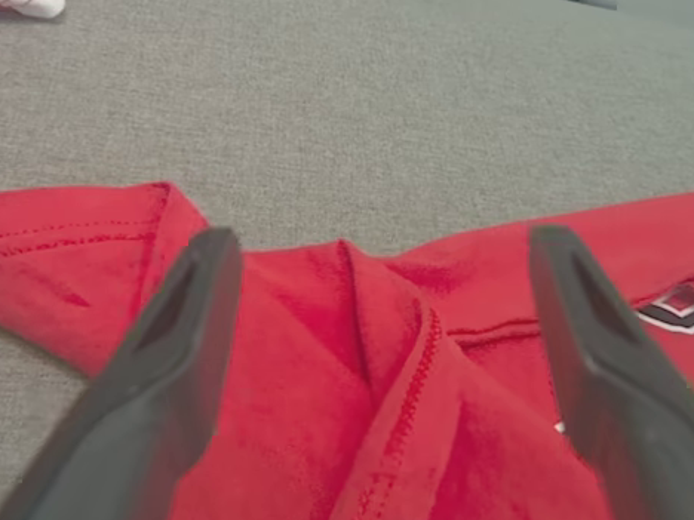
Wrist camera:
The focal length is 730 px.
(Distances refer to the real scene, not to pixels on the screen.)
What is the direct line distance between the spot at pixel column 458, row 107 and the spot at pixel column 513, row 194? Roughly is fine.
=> 55 mm
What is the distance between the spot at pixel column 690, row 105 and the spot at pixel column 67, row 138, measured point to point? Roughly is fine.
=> 300 mm
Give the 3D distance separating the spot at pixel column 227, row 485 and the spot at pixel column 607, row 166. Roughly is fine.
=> 209 mm
